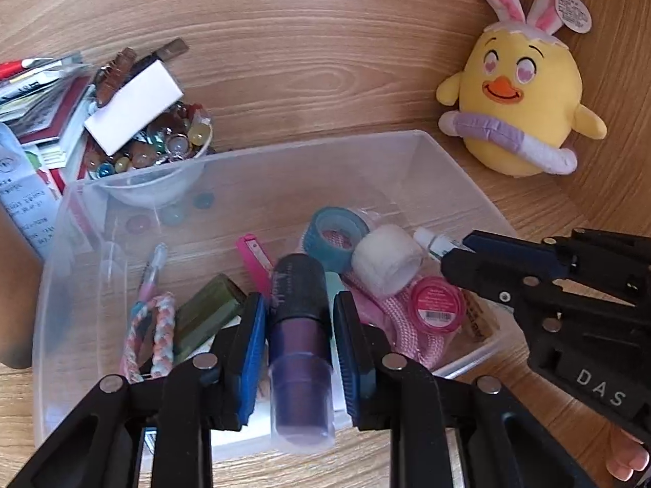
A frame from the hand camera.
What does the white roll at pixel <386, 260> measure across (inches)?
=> Roughly 1.4 inches
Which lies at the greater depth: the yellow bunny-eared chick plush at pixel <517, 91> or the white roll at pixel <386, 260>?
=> The yellow bunny-eared chick plush
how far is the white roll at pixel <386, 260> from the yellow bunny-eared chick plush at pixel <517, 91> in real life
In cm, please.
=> Roughly 24.0 centimetres
